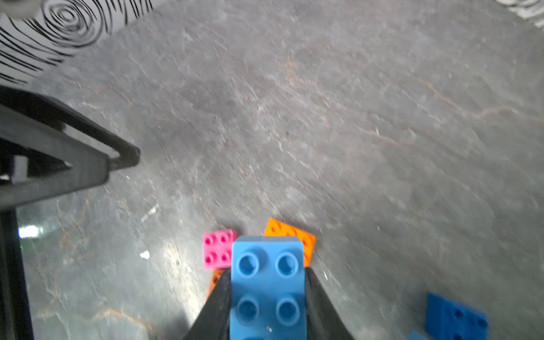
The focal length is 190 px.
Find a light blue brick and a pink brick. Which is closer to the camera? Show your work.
Light blue brick: pixel (267, 273), depth ≈ 8.1 cm
Pink brick: pixel (218, 241), depth ≈ 19.4 cm
Depths: 8.1 < 19.4
Closer: light blue brick
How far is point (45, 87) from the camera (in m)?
0.321
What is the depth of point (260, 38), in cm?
30.1
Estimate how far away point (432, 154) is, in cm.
21.6
